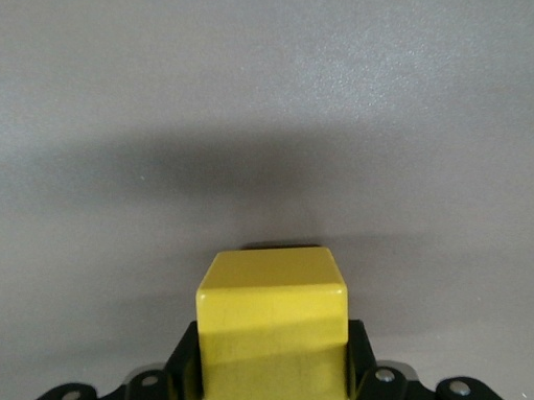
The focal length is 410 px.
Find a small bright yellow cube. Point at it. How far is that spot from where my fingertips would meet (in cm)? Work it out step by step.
Where the fingertips would meet: at (276, 339), depth ≈ 16.4 cm
Small bright yellow cube: at (272, 305), depth ≈ 13.2 cm
Forward = object depth − fingertip depth = 13.2 − 16.4 = -3.2 cm
Right of the fingertips ≈ 0.1 cm
Down from the fingertips ≈ -2.3 cm
Total distance = √(forward² + right² + down²) = √((-3.2)² + 0.1² + (-2.3)²) = 3.9 cm
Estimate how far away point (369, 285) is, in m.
0.186
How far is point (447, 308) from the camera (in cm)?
18.8
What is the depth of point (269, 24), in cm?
16.4
